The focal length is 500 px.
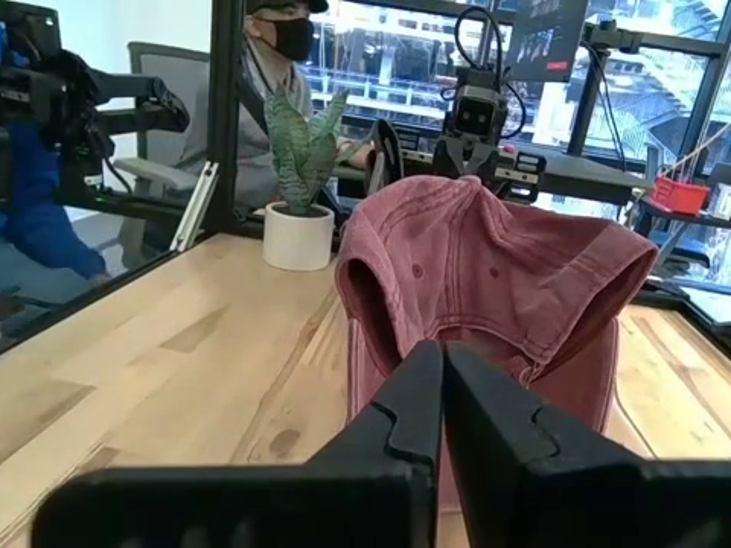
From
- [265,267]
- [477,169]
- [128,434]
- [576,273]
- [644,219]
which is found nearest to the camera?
[576,273]

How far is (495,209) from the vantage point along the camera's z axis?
0.33m

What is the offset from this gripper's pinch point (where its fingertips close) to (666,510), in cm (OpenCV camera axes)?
(0.3, -0.2, -7.4)

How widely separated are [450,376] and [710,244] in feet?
13.38

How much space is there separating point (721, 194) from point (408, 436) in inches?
105.49

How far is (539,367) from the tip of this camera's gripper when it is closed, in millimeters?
201

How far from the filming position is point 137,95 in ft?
2.69

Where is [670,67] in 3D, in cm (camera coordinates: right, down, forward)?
(215.9, -146.0, 330.3)

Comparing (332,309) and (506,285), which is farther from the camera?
(332,309)

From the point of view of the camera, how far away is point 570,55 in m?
1.05

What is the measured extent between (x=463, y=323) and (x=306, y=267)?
0.40 metres

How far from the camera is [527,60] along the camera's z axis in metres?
1.28

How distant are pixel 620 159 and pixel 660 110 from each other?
45.5cm

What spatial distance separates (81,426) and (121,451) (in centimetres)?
4.1

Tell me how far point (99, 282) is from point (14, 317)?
0.14m

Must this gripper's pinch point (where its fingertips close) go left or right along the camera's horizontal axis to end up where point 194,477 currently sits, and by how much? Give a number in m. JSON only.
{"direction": "left", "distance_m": 0.030}

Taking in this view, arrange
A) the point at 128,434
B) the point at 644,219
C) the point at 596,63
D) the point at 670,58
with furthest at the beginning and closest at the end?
the point at 670,58 → the point at 644,219 → the point at 596,63 → the point at 128,434

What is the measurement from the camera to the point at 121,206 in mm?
818

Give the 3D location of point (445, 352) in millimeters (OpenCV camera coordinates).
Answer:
(16, 16, 96)

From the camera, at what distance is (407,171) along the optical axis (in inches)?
23.49

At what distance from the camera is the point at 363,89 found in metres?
3.70

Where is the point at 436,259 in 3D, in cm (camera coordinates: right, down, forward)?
(4.7, -0.9, 31.8)

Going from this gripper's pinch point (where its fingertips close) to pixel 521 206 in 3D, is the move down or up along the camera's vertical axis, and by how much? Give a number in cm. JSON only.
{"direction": "up", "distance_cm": 6.5}

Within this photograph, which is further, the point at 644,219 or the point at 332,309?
the point at 644,219

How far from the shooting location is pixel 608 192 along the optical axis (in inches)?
43.10

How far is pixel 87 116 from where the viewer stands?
0.77 metres

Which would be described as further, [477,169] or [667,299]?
[667,299]
